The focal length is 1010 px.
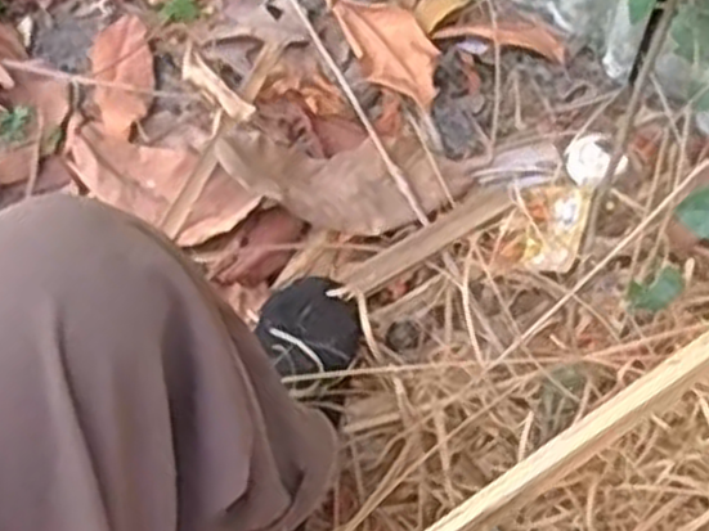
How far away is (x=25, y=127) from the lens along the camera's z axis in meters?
1.059

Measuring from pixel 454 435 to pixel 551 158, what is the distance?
0.303 meters

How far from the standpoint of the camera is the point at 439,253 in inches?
36.68

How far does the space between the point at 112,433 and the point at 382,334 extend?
1.682ft

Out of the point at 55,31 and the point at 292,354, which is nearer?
the point at 292,354

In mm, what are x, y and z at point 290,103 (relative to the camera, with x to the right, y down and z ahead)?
(-66, -167, 1048)

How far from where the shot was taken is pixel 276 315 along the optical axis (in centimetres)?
87.1

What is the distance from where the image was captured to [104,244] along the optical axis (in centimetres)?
42.9

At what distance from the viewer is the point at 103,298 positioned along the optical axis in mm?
419

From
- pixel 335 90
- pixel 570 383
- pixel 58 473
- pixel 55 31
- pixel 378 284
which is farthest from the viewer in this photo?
pixel 55 31

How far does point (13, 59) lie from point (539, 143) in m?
0.577

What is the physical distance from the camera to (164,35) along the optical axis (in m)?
1.138

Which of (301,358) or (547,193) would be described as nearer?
(301,358)

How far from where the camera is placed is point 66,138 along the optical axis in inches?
41.26

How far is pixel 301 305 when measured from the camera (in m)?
0.876

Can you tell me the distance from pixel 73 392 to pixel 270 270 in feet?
1.730

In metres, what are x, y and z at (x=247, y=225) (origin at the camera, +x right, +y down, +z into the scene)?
(-0.100, -0.037, 0.954)

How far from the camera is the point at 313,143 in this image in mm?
1009

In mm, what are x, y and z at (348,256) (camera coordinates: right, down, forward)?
(-6, -8, 947)

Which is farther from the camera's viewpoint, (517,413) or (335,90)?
(335,90)

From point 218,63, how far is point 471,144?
0.292 meters

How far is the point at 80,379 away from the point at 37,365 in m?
0.018

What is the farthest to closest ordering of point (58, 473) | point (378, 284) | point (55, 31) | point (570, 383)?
point (55, 31)
point (378, 284)
point (570, 383)
point (58, 473)
